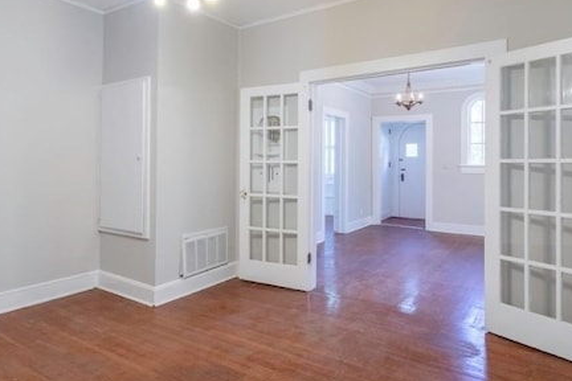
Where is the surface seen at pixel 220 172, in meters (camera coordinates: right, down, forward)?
(-0.72, -0.20, 4.22)

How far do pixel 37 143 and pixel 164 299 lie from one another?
1.82 metres

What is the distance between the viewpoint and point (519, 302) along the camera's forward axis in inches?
118

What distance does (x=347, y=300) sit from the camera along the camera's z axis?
12.3ft

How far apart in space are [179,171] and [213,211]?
2.07 feet

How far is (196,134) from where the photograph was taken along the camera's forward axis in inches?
154

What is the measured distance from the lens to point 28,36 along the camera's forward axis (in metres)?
3.24

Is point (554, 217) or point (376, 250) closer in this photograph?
point (554, 217)

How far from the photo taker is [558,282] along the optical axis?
2746 mm

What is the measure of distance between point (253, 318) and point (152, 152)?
170 cm

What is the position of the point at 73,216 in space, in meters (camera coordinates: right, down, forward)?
(-2.07, 0.25, 3.72)

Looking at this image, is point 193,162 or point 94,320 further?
point 193,162

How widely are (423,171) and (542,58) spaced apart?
20.9 ft

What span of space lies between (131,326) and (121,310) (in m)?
0.40

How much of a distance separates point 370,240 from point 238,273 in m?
2.87

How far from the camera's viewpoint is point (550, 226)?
2.82 metres

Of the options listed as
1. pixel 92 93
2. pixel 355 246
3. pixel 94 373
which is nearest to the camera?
pixel 94 373

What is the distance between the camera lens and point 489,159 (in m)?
3.02

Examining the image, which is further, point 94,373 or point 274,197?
point 274,197

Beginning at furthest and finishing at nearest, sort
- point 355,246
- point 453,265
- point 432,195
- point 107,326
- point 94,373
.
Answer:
point 432,195 → point 355,246 → point 453,265 → point 107,326 → point 94,373

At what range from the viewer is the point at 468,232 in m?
7.17

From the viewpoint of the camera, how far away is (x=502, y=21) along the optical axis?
2959mm

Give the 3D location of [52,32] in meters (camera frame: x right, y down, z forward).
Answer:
(-2.18, -1.47, 3.42)
